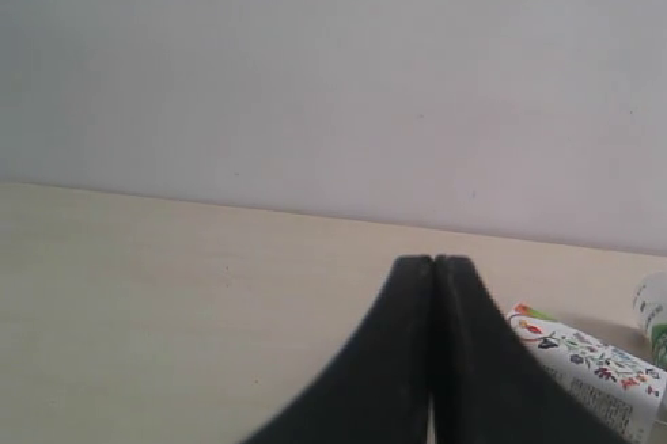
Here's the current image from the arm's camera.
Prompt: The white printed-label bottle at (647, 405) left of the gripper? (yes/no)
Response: no

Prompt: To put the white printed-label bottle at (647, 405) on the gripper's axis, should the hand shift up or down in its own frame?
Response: down

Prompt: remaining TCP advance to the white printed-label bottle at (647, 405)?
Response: roughly 0.230 meters

